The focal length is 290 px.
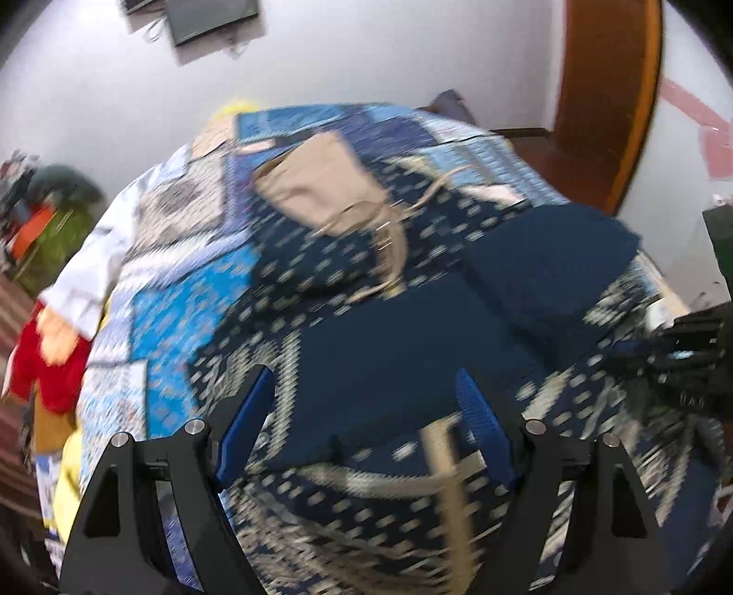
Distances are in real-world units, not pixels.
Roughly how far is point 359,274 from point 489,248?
0.460 feet

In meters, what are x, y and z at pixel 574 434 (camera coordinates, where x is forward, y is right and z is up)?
(0.147, 0.149, -0.099)

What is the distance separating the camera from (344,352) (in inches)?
10.45

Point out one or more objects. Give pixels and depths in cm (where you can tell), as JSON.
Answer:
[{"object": "blue patchwork quilt", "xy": [177, 310], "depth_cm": 34.1}, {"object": "navy garment", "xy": [388, 348], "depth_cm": 25.5}, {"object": "wooden door", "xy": [607, 96]}, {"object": "trailing beige cord", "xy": [392, 245]}, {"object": "red cloth", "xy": [42, 366]}]

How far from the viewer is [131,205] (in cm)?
49.3

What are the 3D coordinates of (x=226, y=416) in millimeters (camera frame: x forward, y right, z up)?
(77, -44, -37)

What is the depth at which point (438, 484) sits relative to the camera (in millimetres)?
167

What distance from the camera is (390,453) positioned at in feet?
0.638

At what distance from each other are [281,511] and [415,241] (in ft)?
0.955

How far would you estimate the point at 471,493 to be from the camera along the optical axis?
0.496 feet

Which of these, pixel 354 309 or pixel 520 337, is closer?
pixel 520 337

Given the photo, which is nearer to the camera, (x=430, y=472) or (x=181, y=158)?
(x=430, y=472)

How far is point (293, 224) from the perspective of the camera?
0.331 metres

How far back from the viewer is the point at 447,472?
0.560ft

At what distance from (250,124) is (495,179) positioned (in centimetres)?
55.6

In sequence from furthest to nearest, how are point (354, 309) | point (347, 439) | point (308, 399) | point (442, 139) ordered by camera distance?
point (442, 139), point (354, 309), point (308, 399), point (347, 439)

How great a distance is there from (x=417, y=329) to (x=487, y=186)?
0.262 metres

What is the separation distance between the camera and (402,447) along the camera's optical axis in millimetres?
195
